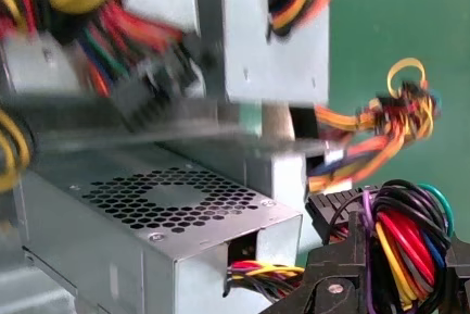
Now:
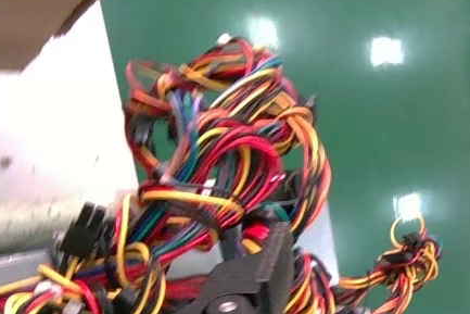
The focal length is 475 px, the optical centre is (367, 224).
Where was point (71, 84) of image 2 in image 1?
out of view
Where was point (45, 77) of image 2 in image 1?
out of view
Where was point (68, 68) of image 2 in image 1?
out of view
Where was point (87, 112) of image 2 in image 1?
out of view
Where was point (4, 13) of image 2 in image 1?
out of view
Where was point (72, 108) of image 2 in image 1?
out of view
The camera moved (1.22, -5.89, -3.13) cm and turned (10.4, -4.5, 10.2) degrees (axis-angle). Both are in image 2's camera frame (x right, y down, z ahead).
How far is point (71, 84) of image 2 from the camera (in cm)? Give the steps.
In image 1: out of view, so can't triangulate
Estimated depth ≈ 45.8 cm
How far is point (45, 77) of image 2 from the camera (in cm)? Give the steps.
In image 1: out of view, so can't triangulate
Estimated depth ≈ 43.9 cm
